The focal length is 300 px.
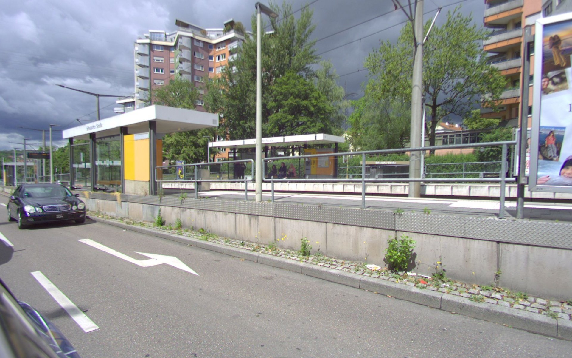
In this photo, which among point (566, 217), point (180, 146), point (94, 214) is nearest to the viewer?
point (566, 217)

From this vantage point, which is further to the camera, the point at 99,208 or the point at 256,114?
the point at 99,208

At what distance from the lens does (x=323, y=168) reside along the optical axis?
18.0 m

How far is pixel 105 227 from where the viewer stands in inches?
386

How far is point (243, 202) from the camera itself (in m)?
6.40

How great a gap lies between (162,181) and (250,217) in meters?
4.02

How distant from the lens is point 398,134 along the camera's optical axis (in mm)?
37601

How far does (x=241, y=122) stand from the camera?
169 ft

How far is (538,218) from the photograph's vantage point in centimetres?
334

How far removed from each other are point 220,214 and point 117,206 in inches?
254

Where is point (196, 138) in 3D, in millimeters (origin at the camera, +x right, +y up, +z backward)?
(-12706, 5742, -44312)

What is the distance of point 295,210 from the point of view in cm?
546

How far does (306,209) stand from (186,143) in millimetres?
40796

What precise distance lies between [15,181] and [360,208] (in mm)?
39459

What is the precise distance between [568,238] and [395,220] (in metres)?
1.78

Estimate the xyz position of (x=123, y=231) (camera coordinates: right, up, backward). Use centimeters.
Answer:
(-476, -157, -895)

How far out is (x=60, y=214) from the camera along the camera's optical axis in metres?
10.3

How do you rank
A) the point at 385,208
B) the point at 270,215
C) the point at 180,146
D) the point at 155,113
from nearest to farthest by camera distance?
the point at 385,208 → the point at 270,215 → the point at 155,113 → the point at 180,146

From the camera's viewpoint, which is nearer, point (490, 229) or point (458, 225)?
point (490, 229)

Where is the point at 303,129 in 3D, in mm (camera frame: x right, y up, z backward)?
(2761, 6016, -37943)

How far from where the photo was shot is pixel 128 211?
10.6 metres

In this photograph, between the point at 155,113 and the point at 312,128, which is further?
the point at 312,128

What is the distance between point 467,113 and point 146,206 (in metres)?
29.7
